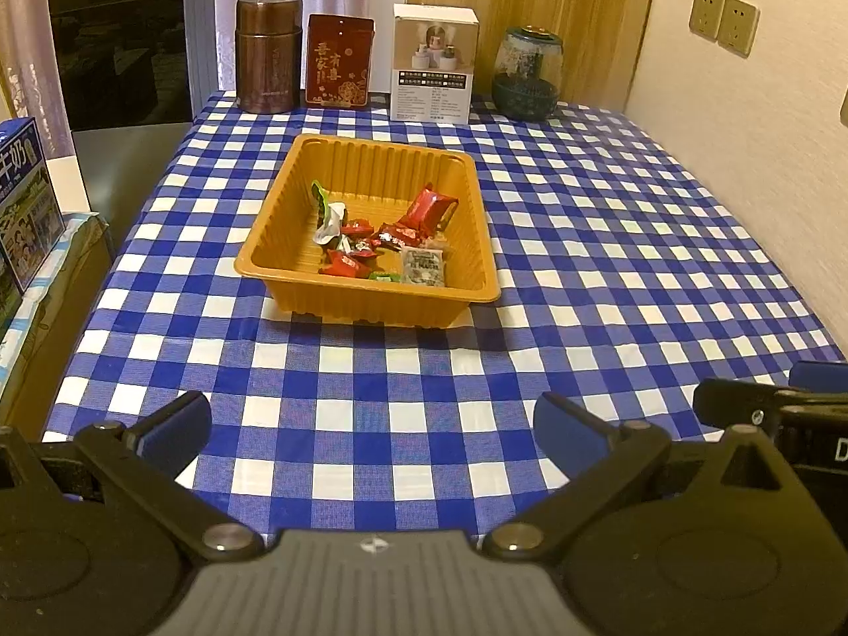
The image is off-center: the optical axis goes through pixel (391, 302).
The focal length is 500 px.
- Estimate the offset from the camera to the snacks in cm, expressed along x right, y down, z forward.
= (0.7, -3.2, 52.2)
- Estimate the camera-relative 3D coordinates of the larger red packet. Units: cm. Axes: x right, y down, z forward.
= (6.2, -7.5, 53.5)
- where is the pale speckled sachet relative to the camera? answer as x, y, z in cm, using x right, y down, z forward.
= (4.8, -0.7, 47.1)
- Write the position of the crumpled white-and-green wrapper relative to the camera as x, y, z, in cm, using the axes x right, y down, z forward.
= (-4.6, -6.1, 51.9)
